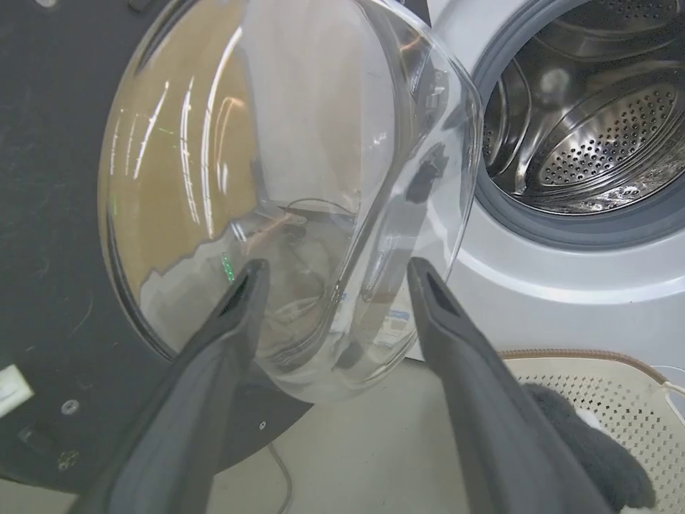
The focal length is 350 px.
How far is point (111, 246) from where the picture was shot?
0.16 meters

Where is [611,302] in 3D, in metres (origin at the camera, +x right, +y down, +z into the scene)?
(0.380, 0.065, 0.482)

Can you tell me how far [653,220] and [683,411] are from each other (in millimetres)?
268

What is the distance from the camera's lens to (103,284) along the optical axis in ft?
0.55

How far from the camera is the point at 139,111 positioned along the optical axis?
6.07 inches

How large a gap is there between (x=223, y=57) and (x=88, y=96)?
6.2 cm

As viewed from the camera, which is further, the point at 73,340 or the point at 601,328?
the point at 601,328

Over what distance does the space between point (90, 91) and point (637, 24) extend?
0.82 metres

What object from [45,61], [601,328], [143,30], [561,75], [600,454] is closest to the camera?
[45,61]

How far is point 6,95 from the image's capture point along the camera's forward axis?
0.389 ft

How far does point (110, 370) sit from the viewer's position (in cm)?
18.2

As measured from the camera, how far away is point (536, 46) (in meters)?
0.64

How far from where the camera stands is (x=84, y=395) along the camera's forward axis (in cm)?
17.4

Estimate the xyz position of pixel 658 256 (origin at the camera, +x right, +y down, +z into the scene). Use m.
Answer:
(0.418, 0.000, 0.443)

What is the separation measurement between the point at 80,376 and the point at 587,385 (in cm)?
65.3

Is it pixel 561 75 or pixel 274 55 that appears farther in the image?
pixel 561 75

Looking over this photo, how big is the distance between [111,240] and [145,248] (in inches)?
0.58

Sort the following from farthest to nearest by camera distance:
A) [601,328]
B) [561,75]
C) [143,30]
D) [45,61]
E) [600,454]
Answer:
[561,75] → [601,328] → [600,454] → [143,30] → [45,61]

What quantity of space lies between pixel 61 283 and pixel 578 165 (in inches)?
35.04

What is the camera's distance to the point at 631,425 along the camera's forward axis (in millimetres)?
514

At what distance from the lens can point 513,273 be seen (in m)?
0.53

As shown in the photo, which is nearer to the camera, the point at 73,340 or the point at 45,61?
the point at 45,61

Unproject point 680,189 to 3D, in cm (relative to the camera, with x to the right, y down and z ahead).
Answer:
(42.8, -8.5, 41.9)
